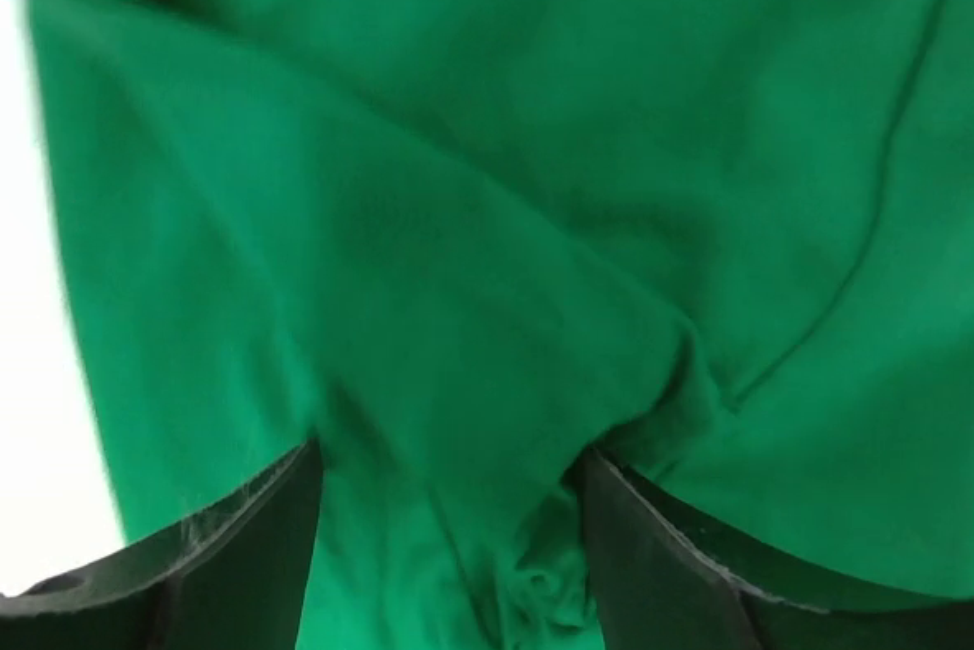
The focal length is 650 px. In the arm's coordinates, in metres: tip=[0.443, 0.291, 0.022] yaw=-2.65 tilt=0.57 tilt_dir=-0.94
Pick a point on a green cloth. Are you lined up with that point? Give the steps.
Green cloth: at (470, 226)
Where the gripper would land: (446, 462)
Gap right in the image ≈ 0.006 m
Gap up in the image ≈ 0.054 m
Image right, in the arm's axes = (cos(yaw), sin(yaw)) = (cos(-2.65), sin(-2.65)) = (-0.882, -0.472)
Image up, in the arm's axes = (-sin(yaw), cos(yaw)) = (0.472, -0.882)
Move = gap right × image right + gap up × image up = 0.006 × (-0.882, -0.472) + 0.054 × (0.472, -0.882) = (0.020, -0.050) m
Goal = tip + move = (0.443, 0.291) + (0.020, -0.050) = (0.463, 0.241) m
Distance to move = √(0.020² + (-0.050)²) = 0.054 m
Lined up (within 0.02 m)? 0.054 ≥ 0.02, so no
